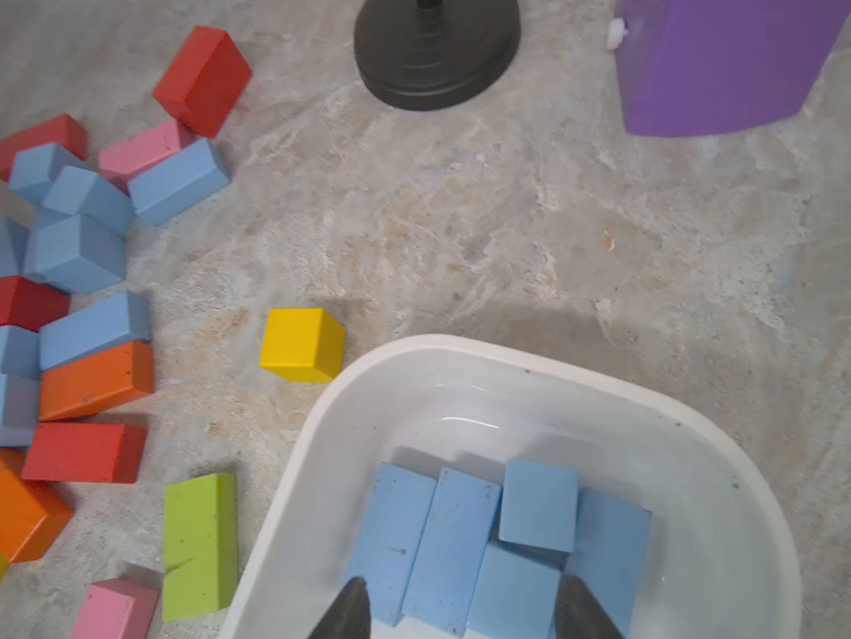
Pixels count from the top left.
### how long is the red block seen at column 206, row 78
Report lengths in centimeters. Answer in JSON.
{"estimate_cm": 6.5}

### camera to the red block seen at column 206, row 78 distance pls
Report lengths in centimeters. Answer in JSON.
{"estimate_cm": 27.8}

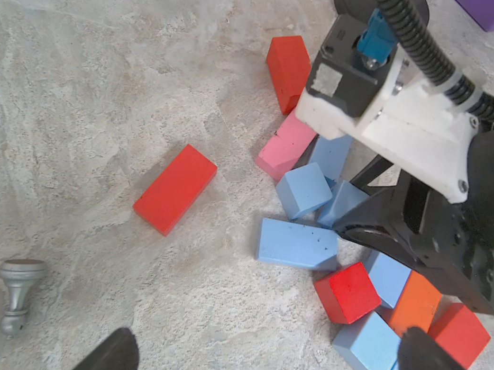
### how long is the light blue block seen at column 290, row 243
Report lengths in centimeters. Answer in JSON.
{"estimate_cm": 5.8}

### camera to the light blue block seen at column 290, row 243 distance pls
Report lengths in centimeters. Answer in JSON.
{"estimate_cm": 22.9}

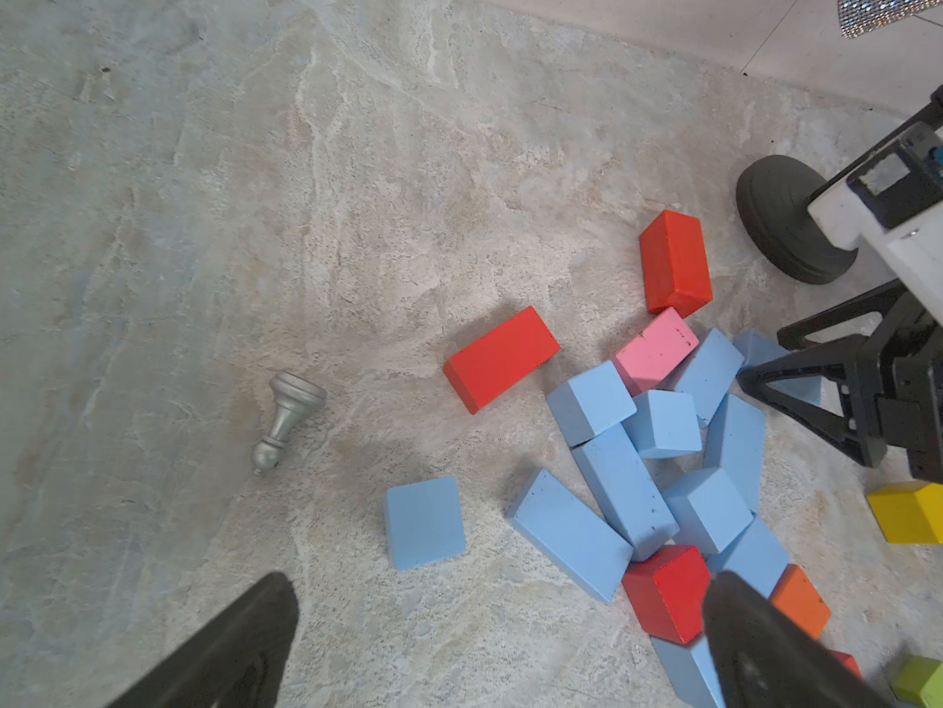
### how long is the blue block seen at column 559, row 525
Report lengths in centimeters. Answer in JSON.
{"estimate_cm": 6.0}

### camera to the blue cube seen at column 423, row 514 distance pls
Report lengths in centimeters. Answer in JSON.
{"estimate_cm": 17.1}

